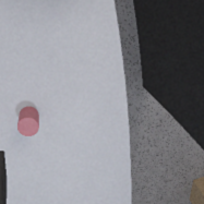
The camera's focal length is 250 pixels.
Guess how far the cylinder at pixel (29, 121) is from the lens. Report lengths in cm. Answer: Around 40.2 cm.
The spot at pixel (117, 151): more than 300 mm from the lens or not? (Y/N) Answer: Y.
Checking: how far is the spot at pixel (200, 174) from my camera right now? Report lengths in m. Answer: Around 1.784 m.
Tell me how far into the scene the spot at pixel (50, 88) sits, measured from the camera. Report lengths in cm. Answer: Around 43.6 cm.
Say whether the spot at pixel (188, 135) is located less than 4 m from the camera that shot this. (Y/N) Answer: Y.
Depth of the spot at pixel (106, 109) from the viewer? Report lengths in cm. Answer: Around 47.8 cm.
